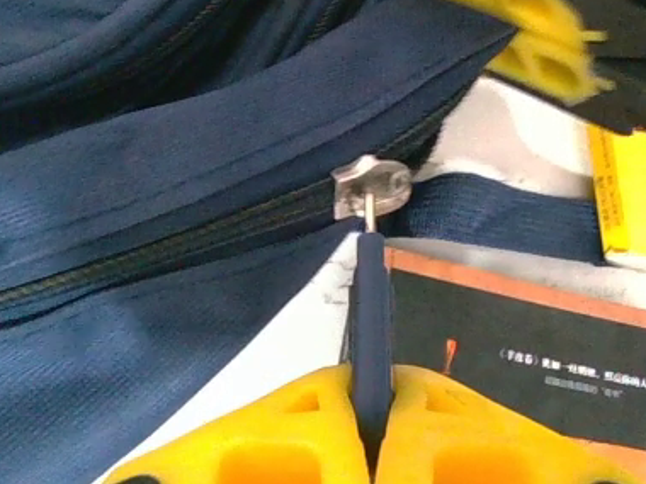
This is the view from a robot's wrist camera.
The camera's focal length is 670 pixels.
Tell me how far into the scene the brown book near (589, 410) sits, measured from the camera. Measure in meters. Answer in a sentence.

Relative to the camera, the brown book near (589, 410) sits at a depth of 0.199 metres.

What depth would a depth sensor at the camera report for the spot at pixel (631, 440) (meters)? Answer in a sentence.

From the look of it, the spot at pixel (631, 440) is 0.197 metres from the camera.

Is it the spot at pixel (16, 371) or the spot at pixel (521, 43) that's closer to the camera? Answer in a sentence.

Between the spot at pixel (16, 371) and the spot at pixel (521, 43), the one closer to the camera is the spot at pixel (521, 43).

